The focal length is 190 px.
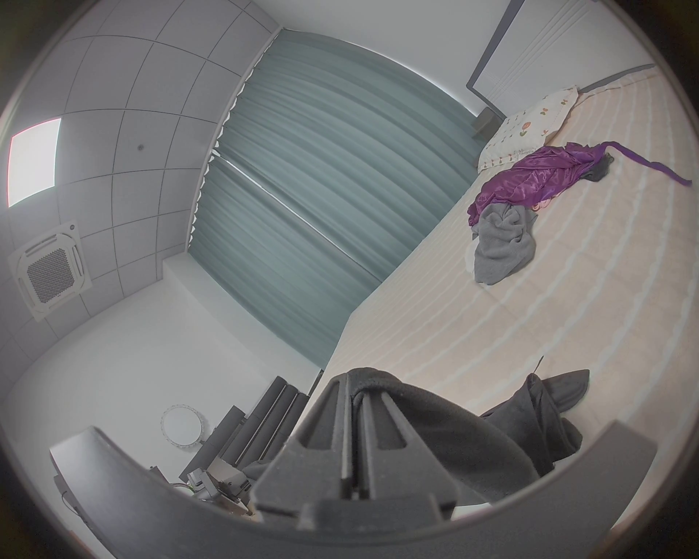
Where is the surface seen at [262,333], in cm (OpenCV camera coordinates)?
(-121.1, 74.2, 243.6)

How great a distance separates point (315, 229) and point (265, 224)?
0.61m

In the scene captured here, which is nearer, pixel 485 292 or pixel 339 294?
pixel 485 292

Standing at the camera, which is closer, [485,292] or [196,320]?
[485,292]

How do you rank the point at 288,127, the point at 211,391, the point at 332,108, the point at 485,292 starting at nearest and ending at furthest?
the point at 485,292, the point at 332,108, the point at 288,127, the point at 211,391

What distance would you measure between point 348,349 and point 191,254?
3014 mm

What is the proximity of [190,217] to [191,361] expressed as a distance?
6.426 ft

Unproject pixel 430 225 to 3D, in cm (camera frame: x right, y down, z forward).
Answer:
(69.2, -46.2, 150.5)

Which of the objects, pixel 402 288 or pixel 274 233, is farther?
pixel 274 233

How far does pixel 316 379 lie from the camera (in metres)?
2.45

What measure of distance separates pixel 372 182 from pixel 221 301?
8.042ft

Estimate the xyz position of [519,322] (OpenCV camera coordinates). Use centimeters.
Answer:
(29.5, 7.5, 25.4)

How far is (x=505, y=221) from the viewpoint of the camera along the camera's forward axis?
33.3 centimetres

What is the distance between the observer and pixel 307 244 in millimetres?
1878

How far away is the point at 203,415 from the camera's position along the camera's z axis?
60.41 inches

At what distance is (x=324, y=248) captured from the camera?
1840mm

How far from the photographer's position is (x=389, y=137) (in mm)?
1302

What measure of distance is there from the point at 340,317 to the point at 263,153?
76.93 inches

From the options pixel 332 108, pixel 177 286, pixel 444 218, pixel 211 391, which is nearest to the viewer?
pixel 444 218

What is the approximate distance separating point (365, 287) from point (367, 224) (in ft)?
2.04

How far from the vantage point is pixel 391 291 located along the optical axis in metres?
1.09

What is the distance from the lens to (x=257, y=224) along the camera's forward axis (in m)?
1.93

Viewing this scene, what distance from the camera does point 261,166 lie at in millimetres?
1655
